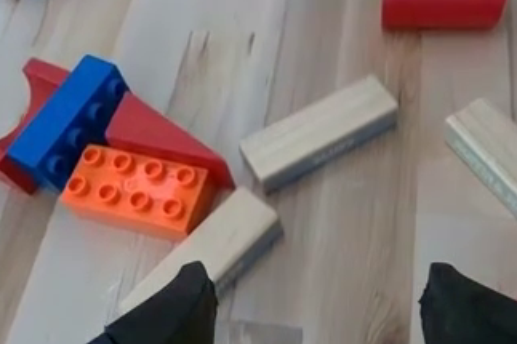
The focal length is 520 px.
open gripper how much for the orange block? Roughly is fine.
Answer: roughly 0.03m
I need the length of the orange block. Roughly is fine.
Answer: roughly 0.07m
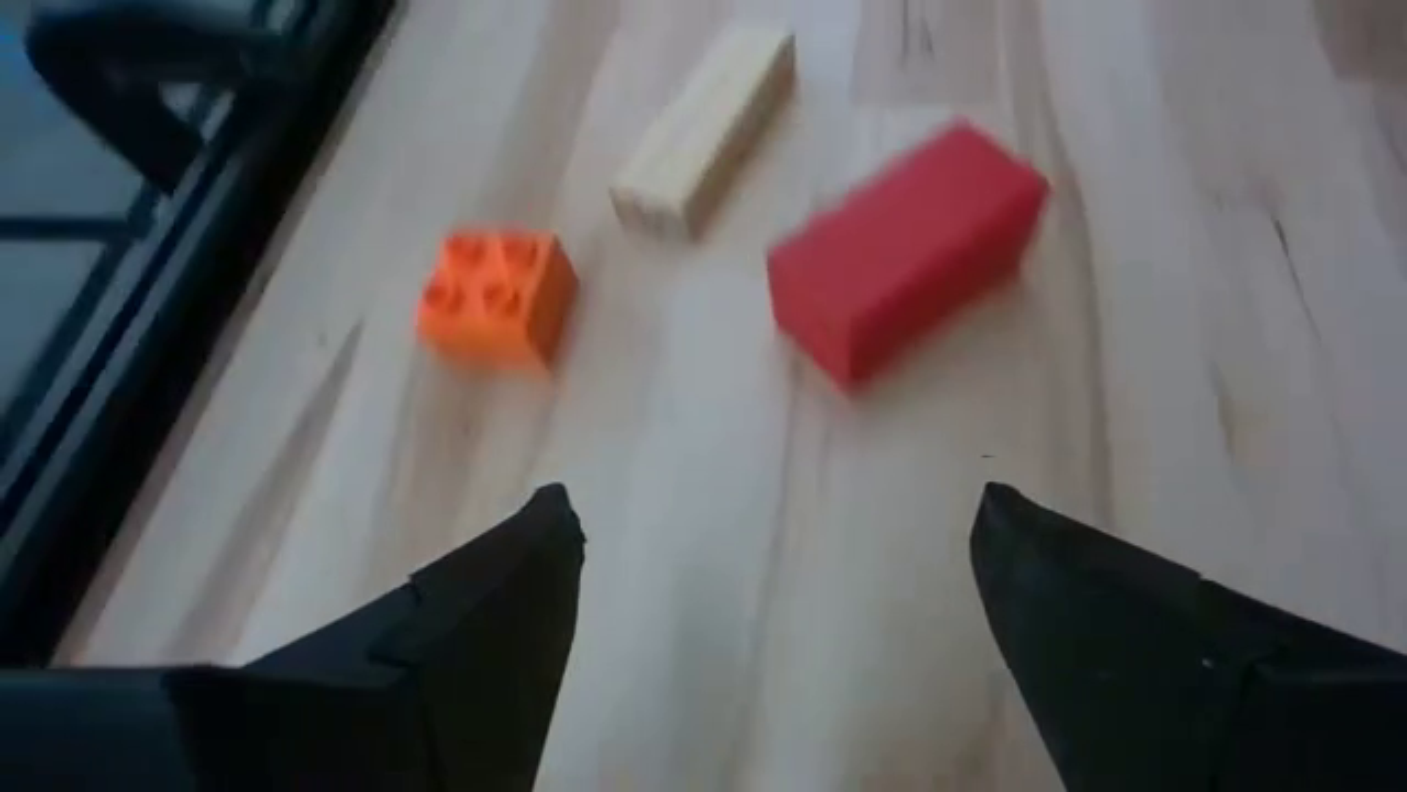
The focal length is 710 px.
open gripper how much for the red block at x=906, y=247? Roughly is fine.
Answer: roughly 0.04m
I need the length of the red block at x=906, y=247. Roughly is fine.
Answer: roughly 0.07m
